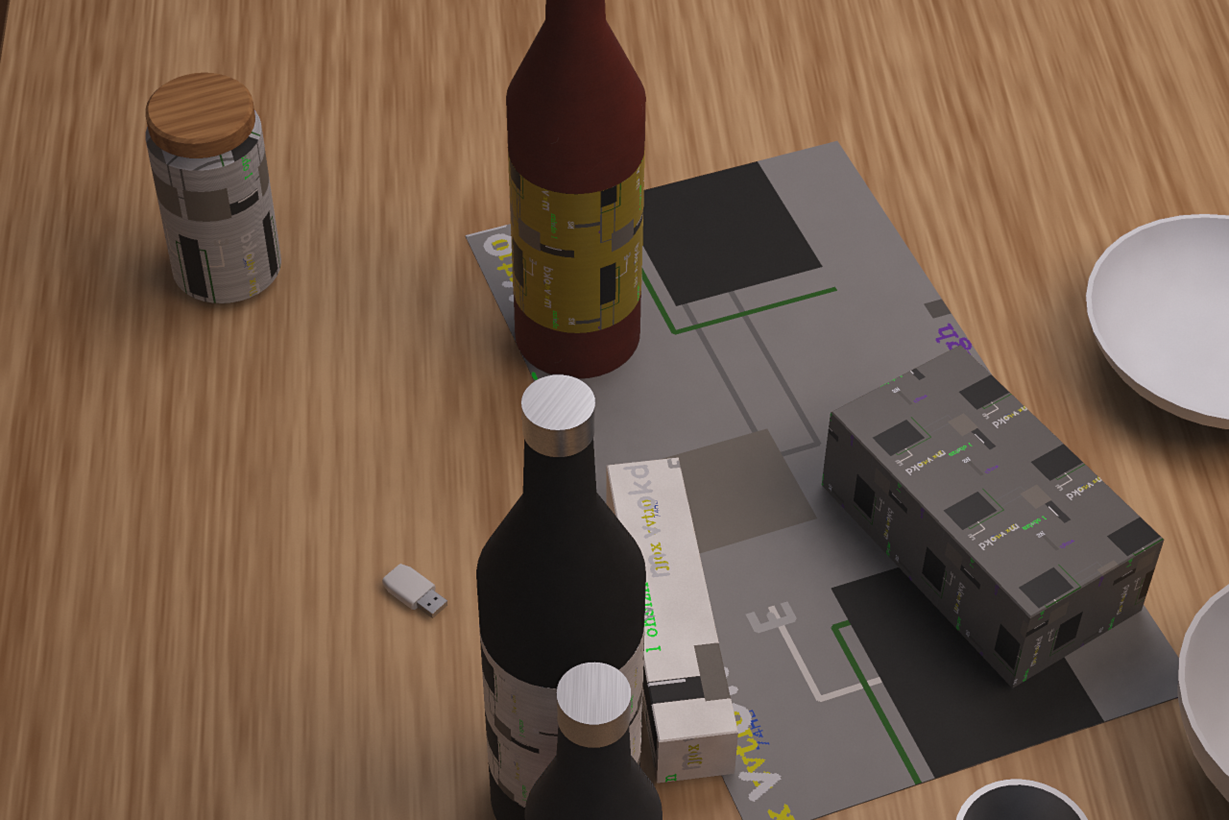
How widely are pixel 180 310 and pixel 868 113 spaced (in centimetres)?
47.3

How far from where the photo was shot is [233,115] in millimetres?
1259

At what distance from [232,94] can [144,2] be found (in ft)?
1.010

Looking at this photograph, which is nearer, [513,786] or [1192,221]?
[513,786]

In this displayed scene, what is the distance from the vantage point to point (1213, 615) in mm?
1129

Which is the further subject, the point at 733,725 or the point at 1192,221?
the point at 1192,221

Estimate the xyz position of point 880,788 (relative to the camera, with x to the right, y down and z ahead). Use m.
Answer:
(0.136, 0.194, 1.123)

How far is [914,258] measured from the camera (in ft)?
4.516

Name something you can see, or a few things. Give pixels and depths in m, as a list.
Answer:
- box (675, 627): 1.140 m

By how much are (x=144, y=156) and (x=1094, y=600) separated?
68.0 centimetres

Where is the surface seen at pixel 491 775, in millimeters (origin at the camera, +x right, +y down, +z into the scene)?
(-61, 181, 1087)

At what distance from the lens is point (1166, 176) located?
4.692 feet

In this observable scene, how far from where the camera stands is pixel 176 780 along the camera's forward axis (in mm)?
1125

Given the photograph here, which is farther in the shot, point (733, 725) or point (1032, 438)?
point (1032, 438)

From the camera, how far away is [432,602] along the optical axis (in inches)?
46.95

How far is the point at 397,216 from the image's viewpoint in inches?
55.10

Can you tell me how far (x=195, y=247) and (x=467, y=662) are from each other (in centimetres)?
31.6

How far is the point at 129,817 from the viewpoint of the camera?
111.0 cm
